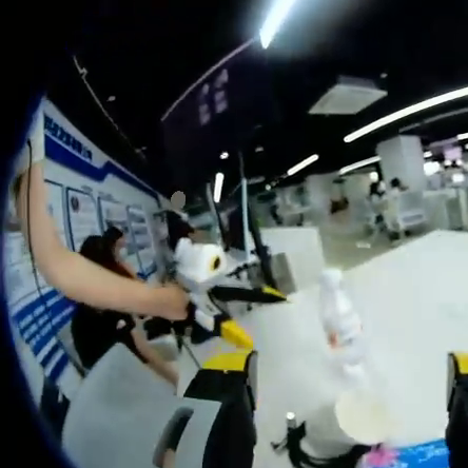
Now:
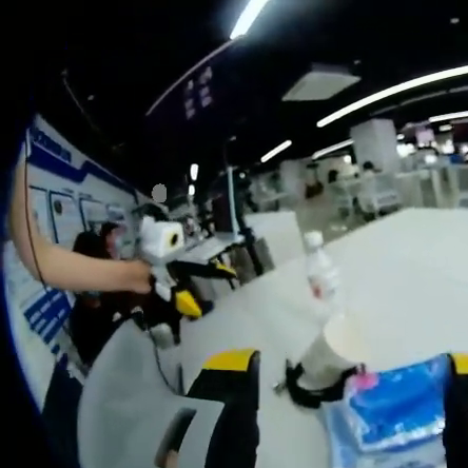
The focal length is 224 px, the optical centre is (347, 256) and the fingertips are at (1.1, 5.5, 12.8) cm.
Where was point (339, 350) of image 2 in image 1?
[351, 432]
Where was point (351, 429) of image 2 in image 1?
out of view
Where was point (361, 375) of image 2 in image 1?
[376, 453]
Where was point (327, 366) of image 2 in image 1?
[336, 440]
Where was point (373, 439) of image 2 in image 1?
out of view
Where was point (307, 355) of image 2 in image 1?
[313, 420]
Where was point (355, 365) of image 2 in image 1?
[369, 445]
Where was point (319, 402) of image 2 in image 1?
out of view
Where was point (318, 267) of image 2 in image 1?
[336, 313]
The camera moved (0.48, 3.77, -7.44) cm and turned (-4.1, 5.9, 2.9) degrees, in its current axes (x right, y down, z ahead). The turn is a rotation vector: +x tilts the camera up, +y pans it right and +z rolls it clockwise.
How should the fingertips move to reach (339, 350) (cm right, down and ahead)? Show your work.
Same point in image 1: (351, 432)
Lens distortion: too large to triangulate
Depth by eye ≈ 24.4 cm
Right of the camera ≈ -0.9 cm
Down from the camera ≈ 11.0 cm
From the fingertips = (right, down, depth) - fingertips = (-0.9, 11.0, 24.4) - (1.1, 5.5, 12.8) = (-2.0, 5.5, 11.6) cm
If I closed now, would that point be between the fingertips? no
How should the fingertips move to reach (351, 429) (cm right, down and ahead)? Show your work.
Same point in image 1: out of view, so can't triangulate
Depth by eye ≈ 18.4 cm
Right of the camera ≈ 0.4 cm
Down from the camera ≈ 18.3 cm
From the fingertips = (right, down, depth) - fingertips = (0.4, 18.3, 18.4) - (1.1, 5.5, 12.8) = (-0.7, 12.8, 5.6) cm
If I closed now, would that point be between the fingertips? no
